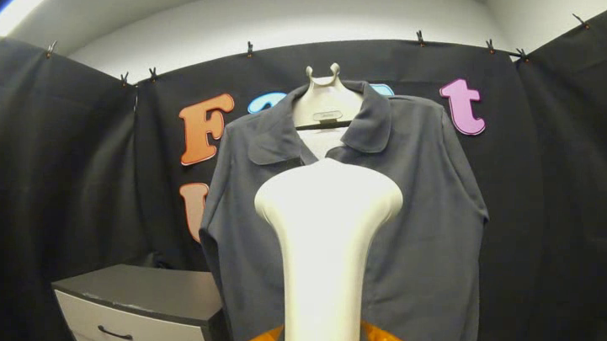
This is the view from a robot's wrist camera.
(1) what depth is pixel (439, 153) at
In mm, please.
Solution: I'd estimate 416 millimetres.
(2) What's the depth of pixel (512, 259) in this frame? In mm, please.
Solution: It's 859 millimetres away.
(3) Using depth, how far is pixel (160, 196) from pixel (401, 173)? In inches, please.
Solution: 48 inches
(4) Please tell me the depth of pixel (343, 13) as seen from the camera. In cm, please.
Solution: 142 centimetres, roughly.
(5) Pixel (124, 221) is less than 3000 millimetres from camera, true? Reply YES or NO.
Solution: YES
